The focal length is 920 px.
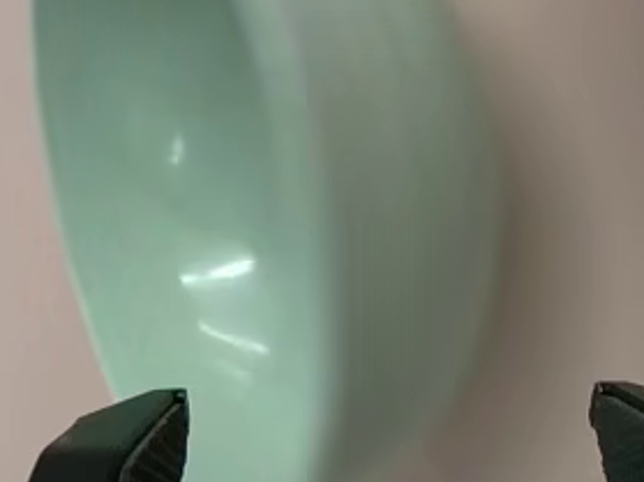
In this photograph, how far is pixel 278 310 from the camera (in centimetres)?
22.0

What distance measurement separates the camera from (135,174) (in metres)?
0.231

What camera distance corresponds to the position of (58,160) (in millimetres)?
228

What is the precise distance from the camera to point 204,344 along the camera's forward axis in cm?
22.8

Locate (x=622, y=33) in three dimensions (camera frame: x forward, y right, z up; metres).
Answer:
(0.154, 0.049, 0.034)

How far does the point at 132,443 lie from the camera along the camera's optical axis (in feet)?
0.254

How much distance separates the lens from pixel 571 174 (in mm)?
163

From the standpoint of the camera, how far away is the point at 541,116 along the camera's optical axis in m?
0.166

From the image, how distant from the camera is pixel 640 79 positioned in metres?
0.152

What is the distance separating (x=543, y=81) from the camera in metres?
0.165
